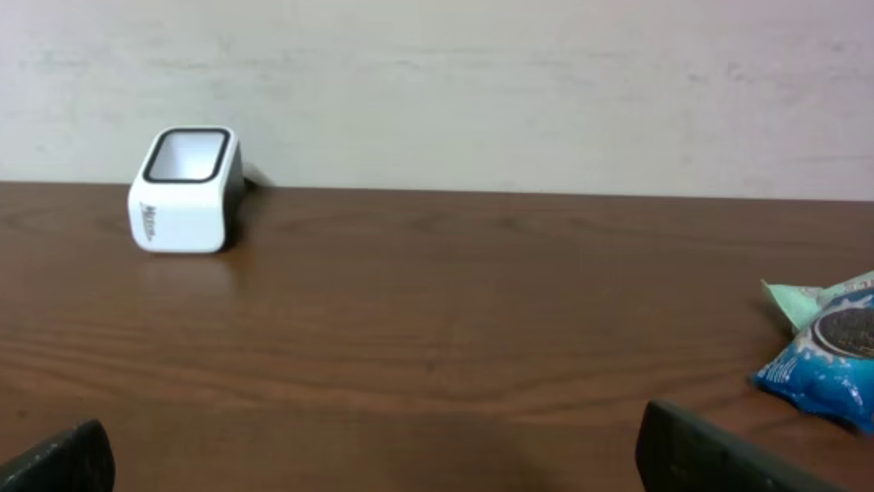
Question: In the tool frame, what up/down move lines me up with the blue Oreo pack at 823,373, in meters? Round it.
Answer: 0.12 m down

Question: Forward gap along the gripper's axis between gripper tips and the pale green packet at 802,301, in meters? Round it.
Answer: approx. 0.26 m

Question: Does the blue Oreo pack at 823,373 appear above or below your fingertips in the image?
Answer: above

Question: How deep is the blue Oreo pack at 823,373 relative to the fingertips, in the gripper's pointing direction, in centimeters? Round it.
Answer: approx. 19 cm

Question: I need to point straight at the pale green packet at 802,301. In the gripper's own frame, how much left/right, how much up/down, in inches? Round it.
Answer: 12 in to the right, then 4 in down

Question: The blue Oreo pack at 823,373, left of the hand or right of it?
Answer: right

